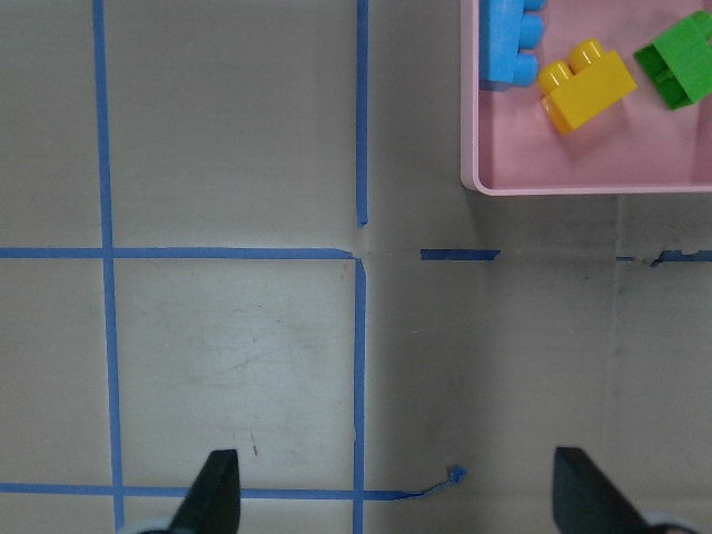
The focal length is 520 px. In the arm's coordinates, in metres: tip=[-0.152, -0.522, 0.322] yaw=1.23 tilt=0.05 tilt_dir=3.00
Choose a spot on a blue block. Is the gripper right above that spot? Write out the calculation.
Blue block: at (510, 30)
Where the gripper would land: (378, 307)
Offset right in the picture ≈ 0.113 m
Offset up in the picture ≈ 0.235 m
Picture right, in the arm's axes = (cos(yaw), sin(yaw)) = (cos(1.23), sin(1.23)) = (0.334, 0.942)
Picture up, in the arm's axes = (-sin(yaw), cos(yaw)) = (-0.942, 0.334)
Move = offset right × picture right + offset up × picture up = 0.113 × (0.334, 0.942) + 0.235 × (-0.942, 0.334) = (-0.184, 0.185) m
Goal = tip + move = (-0.152, -0.522) + (-0.184, 0.185) = (-0.336, -0.337) m
Distance to move = √((-0.184)² + 0.185²) = 0.261 m
Lined up (within 0.02 m)? 0.261 ≥ 0.02, so no
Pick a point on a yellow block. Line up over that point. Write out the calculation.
Yellow block: at (582, 89)
Where the gripper would land: (378, 307)
Offset right in the picture ≈ 0.173 m
Offset up in the picture ≈ 0.186 m
Picture right, in the arm's axes = (cos(yaw), sin(yaw)) = (cos(1.23), sin(1.23)) = (0.334, 0.942)
Picture up, in the arm's axes = (-sin(yaw), cos(yaw)) = (-0.942, 0.334)
Move = offset right × picture right + offset up × picture up = 0.173 × (0.334, 0.942) + 0.186 × (-0.942, 0.334) = (-0.117, 0.225) m
Goal = tip + move = (-0.152, -0.522) + (-0.117, 0.225) = (-0.269, -0.297) m
Distance to move = √((-0.117)² + 0.225²) = 0.254 m
Lined up before moving (within 0.02 m)? 0.254 ≥ 0.02, so no
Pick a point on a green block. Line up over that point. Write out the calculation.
Green block: at (675, 61)
Where the gripper would land: (378, 307)
Offset right in the picture ≈ 0.249 m
Offset up in the picture ≈ 0.206 m
Picture right, in the arm's axes = (cos(yaw), sin(yaw)) = (cos(1.23), sin(1.23)) = (0.334, 0.942)
Picture up, in the arm's axes = (-sin(yaw), cos(yaw)) = (-0.942, 0.334)
Move = offset right × picture right + offset up × picture up = 0.249 × (0.334, 0.942) + 0.206 × (-0.942, 0.334) = (-0.111, 0.303) m
Goal = tip + move = (-0.152, -0.522) + (-0.111, 0.303) = (-0.263, -0.219) m
Distance to move = √((-0.111)² + 0.303²) = 0.323 m
Lined up before moving (within 0.02 m)? 0.323 ≥ 0.02, so no
